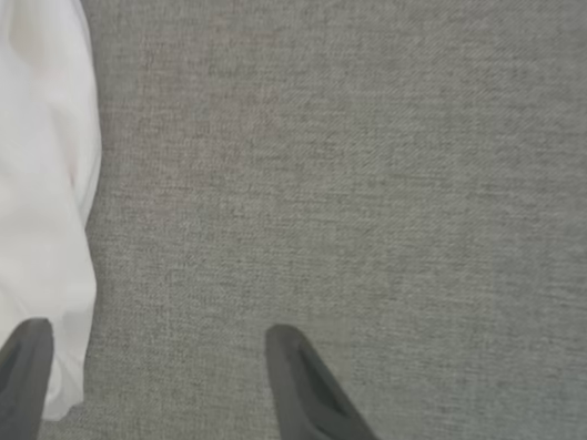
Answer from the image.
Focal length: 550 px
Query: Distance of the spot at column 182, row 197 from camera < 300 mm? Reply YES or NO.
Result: YES
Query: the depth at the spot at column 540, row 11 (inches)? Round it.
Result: ~7 in
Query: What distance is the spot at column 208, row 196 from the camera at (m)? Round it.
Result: ~0.17 m
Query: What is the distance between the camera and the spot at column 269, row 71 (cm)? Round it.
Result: ~17 cm
